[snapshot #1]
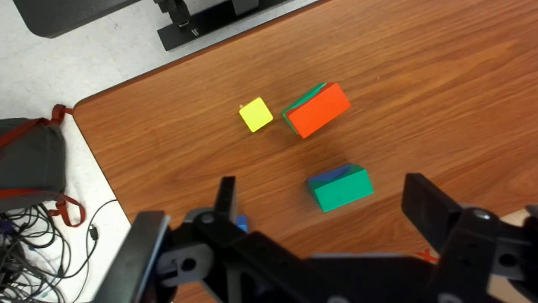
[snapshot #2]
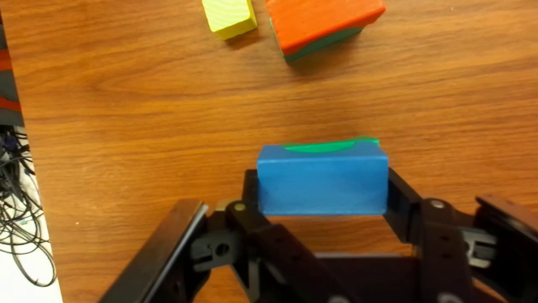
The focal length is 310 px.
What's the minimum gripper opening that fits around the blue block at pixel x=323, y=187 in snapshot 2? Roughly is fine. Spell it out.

four centimetres

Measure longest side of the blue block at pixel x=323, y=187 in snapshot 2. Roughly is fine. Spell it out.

six centimetres

